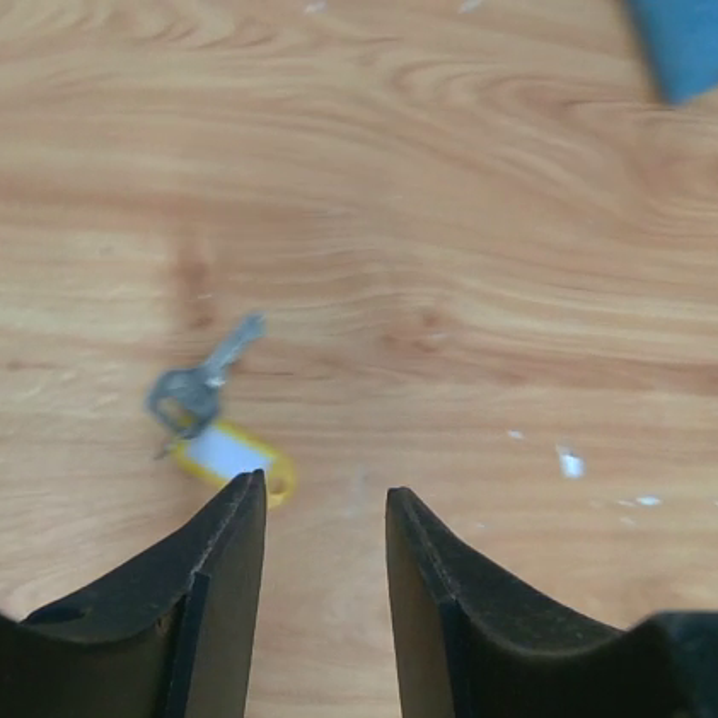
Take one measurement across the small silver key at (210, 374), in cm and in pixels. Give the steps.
Physical size ≈ 5.3 cm
Edges: (162, 423), (264, 321)
Size in the image = √((264 - 162)² + (423 - 321)²) = 144 px
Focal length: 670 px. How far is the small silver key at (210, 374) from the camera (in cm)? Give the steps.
Distance = focal length × physical size / size in the image = 670 × 5.3 / 144 = 24.7 cm
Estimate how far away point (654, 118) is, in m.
0.29
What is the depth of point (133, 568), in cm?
9.4
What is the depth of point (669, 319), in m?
0.29
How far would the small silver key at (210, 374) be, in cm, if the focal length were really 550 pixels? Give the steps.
Distance = focal length × physical size / size in the image = 550 × 5.3 / 144 = 20.2 cm
